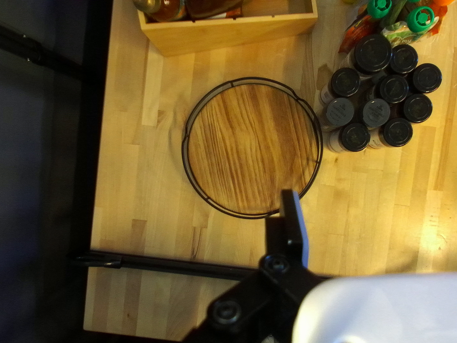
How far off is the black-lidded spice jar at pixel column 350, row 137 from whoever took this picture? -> 0.499 m.
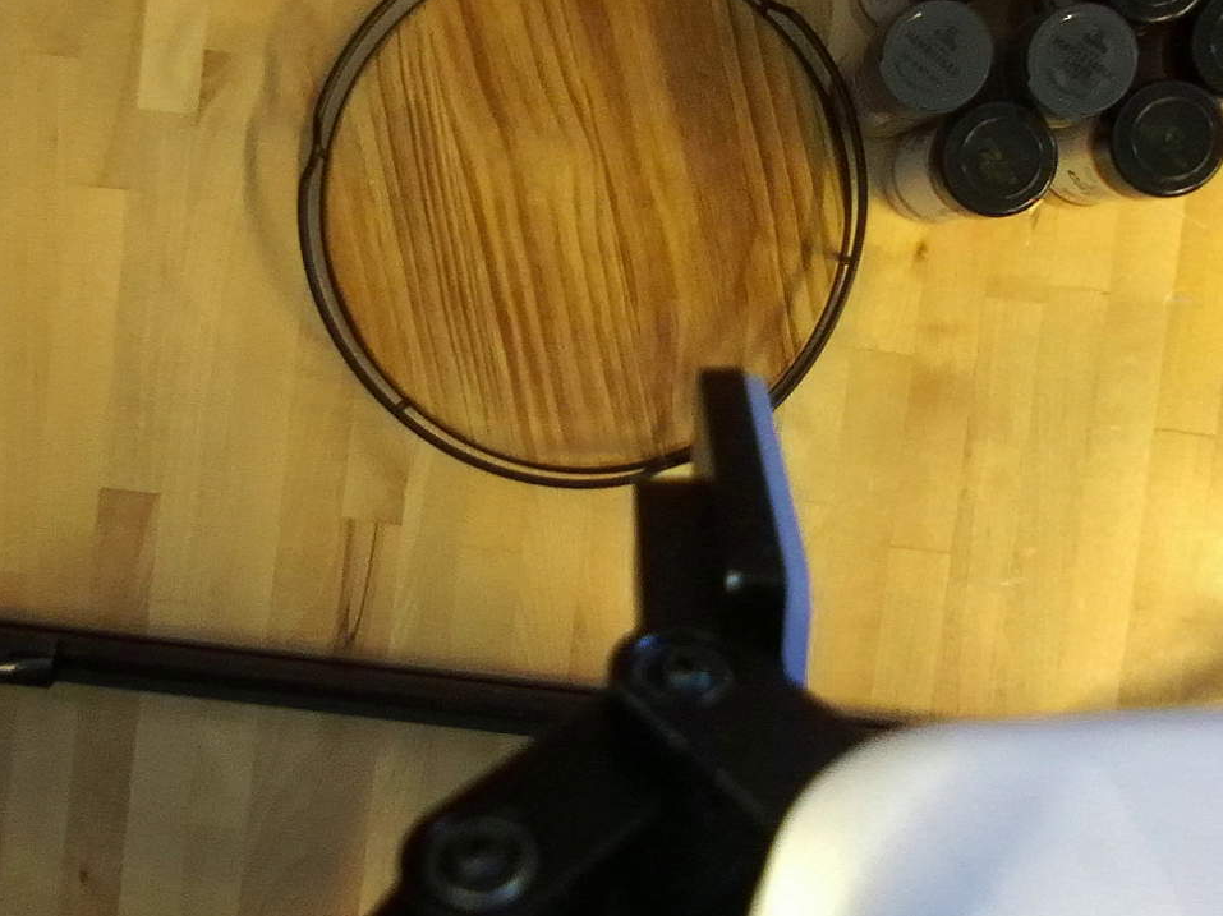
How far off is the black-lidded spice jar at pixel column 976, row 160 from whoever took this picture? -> 0.500 m.
